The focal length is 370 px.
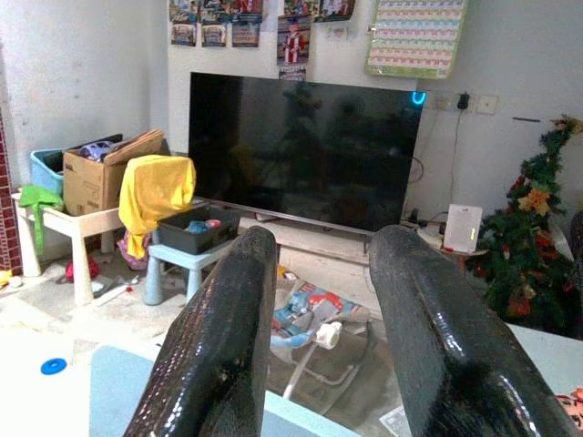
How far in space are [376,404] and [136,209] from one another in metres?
1.06

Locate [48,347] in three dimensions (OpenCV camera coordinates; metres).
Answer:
(-0.813, 0.446, 1.250)

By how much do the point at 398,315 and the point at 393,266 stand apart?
11 millimetres

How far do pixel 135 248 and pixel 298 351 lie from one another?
801 mm

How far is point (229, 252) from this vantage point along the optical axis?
0.08 metres

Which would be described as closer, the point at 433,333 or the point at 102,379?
the point at 433,333

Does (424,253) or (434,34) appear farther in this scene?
(434,34)

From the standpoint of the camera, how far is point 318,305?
1.30 meters

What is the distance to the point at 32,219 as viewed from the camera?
1560 mm

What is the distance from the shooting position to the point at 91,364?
17.40 inches

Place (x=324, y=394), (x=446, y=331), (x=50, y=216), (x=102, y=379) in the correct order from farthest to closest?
(x=50, y=216) > (x=324, y=394) > (x=102, y=379) > (x=446, y=331)

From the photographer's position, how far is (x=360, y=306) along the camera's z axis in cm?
128.8

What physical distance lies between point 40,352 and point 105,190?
603 millimetres

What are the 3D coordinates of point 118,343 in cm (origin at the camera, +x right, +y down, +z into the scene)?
(-20.1, 15.2, 43.6)

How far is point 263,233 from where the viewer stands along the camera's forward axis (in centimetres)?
11.3

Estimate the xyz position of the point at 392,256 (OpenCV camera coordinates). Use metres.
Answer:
(0.023, 0.009, 0.084)

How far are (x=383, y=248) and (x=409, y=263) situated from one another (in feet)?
0.05

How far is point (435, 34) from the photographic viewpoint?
1500 mm

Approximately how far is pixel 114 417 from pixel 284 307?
87.8 centimetres

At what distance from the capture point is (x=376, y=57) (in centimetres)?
159.7

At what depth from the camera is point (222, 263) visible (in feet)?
0.26

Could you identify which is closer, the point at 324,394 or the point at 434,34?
the point at 324,394

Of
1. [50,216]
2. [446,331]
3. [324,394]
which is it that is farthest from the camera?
[50,216]
